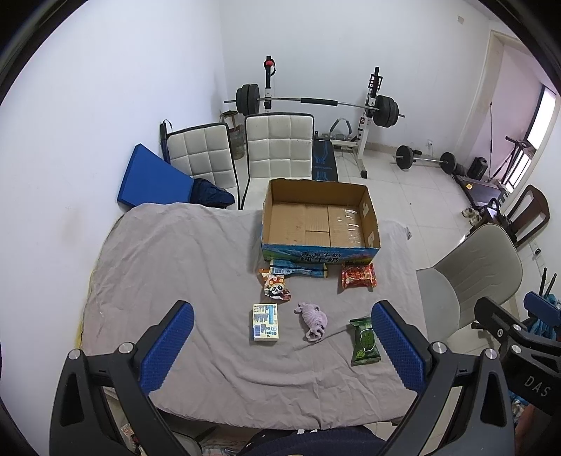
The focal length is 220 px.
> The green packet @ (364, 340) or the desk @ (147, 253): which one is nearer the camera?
the green packet
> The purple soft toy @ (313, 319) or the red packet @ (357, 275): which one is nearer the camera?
the purple soft toy
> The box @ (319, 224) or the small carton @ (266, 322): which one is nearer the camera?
the small carton
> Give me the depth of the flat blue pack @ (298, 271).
607 millimeters
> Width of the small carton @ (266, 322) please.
66 millimeters
